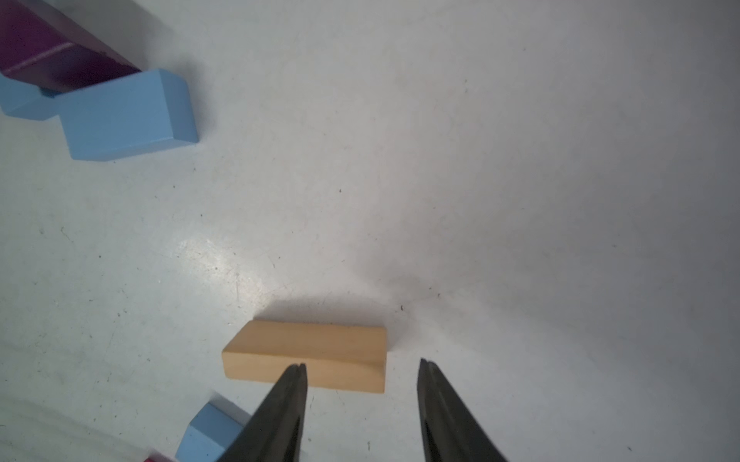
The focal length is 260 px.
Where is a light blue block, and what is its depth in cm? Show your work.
Pixel: (129, 116)
Edge pixels: (63, 129), (190, 103)
Size in pixels = sqrt((190 - 63)^2 + (129 - 103)^2) = 130 px
Real size: about 5.9 cm
Depth = focal length * real size / size in pixels = 260 * 5.9 / 130 = 11.8 cm
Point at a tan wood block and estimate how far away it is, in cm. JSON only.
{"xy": [340, 352], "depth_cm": 11.7}
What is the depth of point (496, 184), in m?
0.11
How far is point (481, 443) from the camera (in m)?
0.06
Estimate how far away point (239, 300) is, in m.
0.14
